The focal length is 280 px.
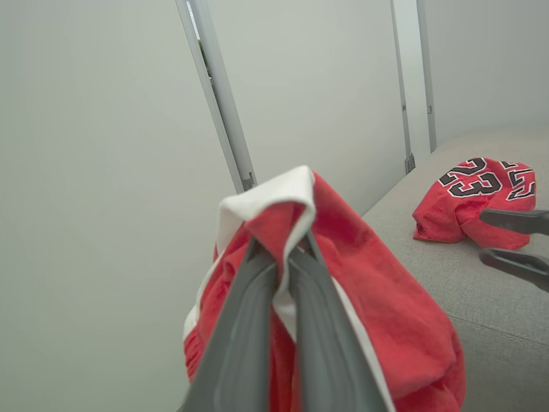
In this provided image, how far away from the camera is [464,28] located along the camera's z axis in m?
0.956

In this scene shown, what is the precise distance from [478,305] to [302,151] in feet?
2.128

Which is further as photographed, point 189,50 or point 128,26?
point 189,50

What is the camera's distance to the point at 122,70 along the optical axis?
0.520 meters

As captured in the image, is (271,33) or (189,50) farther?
(271,33)

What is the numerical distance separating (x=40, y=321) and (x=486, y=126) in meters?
1.457

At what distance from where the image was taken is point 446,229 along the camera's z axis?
17.69 inches

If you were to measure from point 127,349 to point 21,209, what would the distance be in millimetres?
329

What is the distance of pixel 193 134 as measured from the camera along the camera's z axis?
63.1cm

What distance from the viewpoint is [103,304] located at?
53.4 centimetres

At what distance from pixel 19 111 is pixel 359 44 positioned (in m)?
1.119

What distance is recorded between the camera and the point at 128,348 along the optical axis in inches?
22.49

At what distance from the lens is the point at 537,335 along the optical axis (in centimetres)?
30.3

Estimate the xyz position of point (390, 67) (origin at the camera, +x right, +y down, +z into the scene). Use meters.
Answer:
(0.560, -0.672, 1.282)

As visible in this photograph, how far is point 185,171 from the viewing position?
2.059ft

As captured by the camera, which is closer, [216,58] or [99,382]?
[99,382]

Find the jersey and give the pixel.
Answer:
[472, 201]

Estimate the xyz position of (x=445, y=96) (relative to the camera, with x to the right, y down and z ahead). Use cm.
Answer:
(71.3, -45.8, 109.5)
